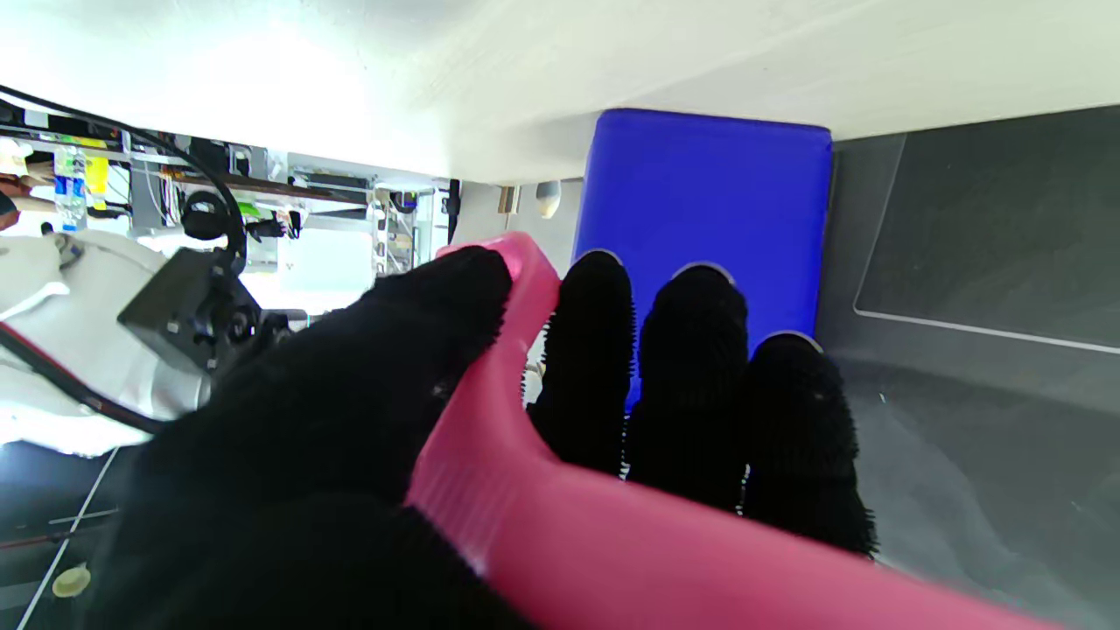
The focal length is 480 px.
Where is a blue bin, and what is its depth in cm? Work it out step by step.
Position in the image: (705, 185)
Endpoints: (580, 216), (821, 242)
Apparent size = √((821 − 580)² + (242 − 216)²) = 242 px
True size ≈ 19.6 cm
Depth = focal length × true size ÷ apparent size = 480 × 19.6 ÷ 242 = 38.9 cm
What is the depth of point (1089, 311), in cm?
32.4
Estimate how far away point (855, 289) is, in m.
0.459
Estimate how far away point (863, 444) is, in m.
0.438
